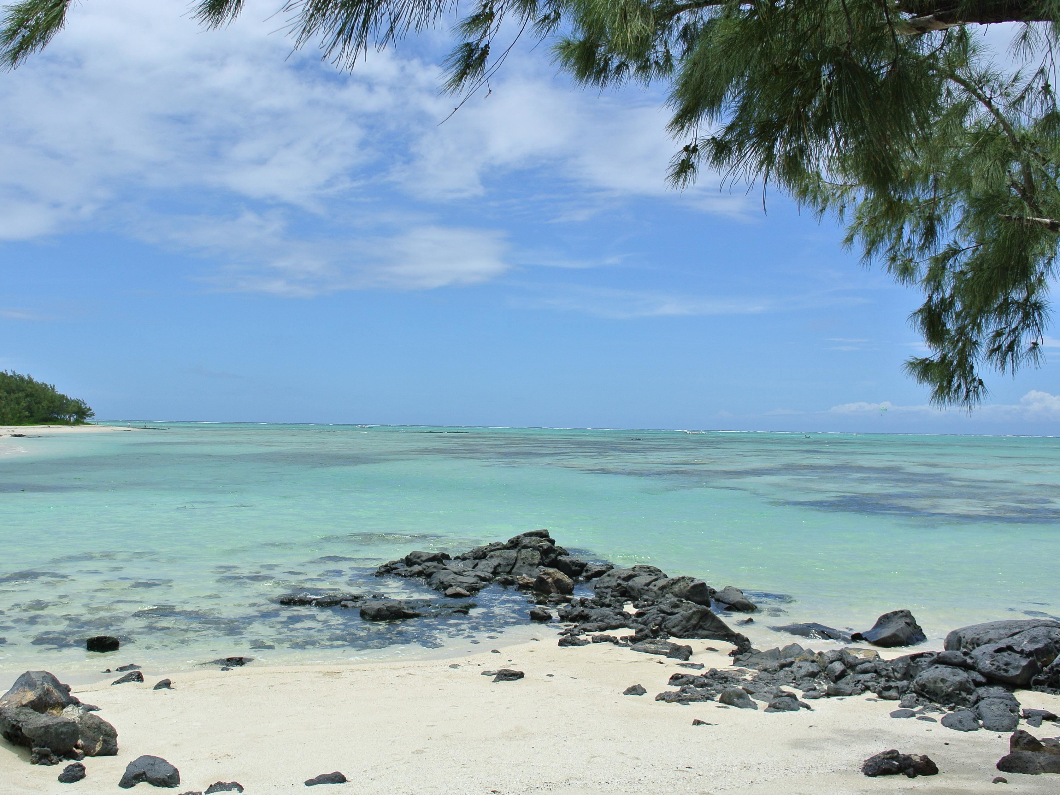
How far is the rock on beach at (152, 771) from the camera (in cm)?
322.9
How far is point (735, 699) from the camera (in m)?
4.406
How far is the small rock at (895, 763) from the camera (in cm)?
328.1
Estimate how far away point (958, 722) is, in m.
4.008
